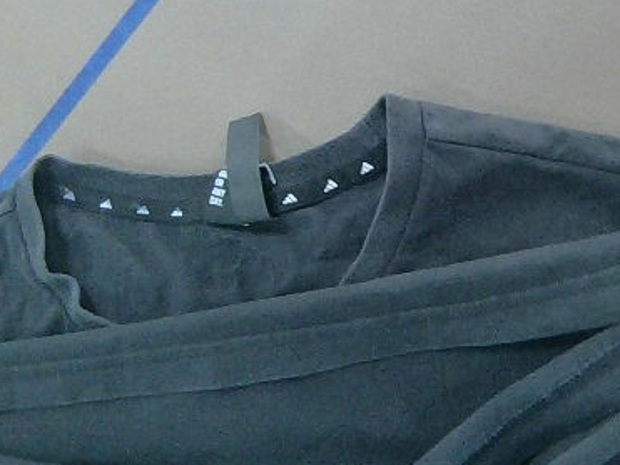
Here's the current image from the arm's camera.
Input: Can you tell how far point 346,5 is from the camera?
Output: 35.2 centimetres.
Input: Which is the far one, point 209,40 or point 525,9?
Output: Point 209,40.
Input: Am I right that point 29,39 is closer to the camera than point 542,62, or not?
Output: No.
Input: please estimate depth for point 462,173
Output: 32.2 centimetres.
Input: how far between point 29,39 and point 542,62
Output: 25.7 centimetres.
